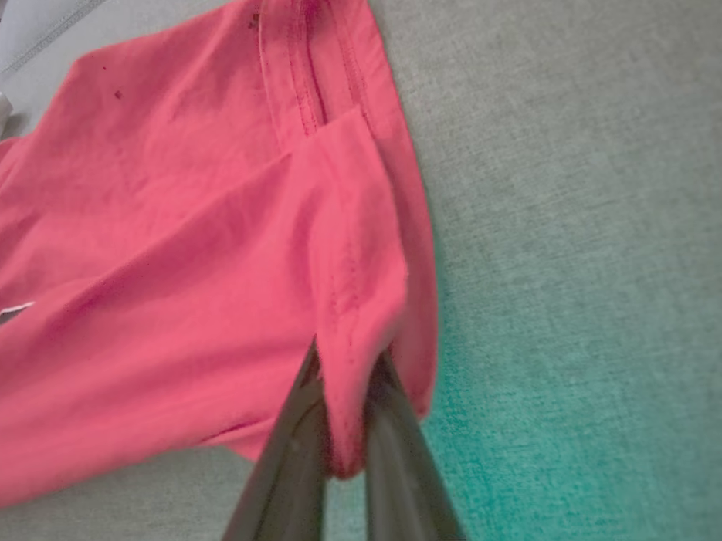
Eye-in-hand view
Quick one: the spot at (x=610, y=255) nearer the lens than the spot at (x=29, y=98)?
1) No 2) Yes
2
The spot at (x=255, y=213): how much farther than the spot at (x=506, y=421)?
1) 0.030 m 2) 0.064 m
1
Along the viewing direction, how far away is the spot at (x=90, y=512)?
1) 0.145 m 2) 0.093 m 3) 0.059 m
1
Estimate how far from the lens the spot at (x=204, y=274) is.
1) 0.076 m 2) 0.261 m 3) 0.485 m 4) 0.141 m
4
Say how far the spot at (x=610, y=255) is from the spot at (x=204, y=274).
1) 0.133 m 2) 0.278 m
1
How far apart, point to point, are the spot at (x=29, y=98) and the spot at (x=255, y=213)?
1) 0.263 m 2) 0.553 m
1
